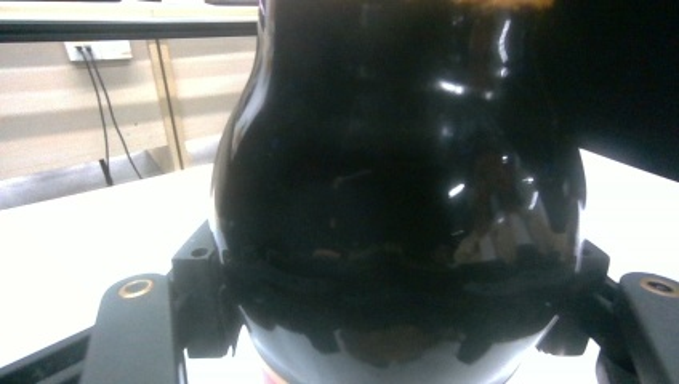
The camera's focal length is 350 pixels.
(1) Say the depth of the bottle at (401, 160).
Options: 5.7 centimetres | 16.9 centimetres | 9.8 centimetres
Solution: 5.7 centimetres
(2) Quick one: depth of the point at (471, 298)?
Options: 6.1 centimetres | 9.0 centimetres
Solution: 6.1 centimetres
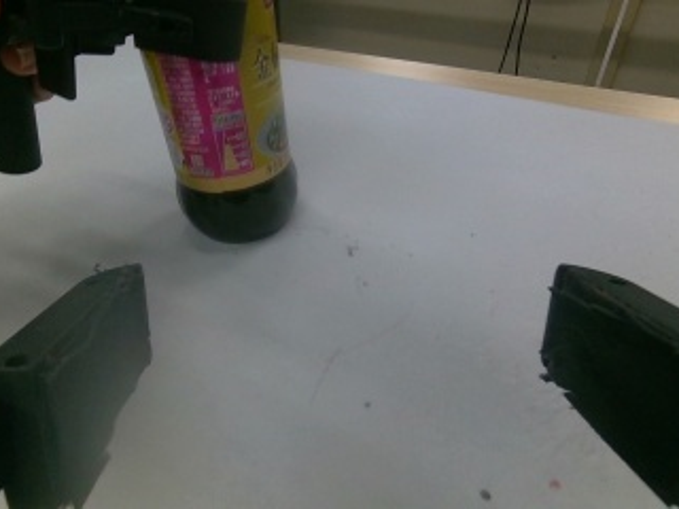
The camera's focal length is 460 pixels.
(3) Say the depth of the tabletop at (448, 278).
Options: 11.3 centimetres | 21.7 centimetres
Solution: 21.7 centimetres
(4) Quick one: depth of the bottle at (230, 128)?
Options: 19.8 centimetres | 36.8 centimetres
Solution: 19.8 centimetres
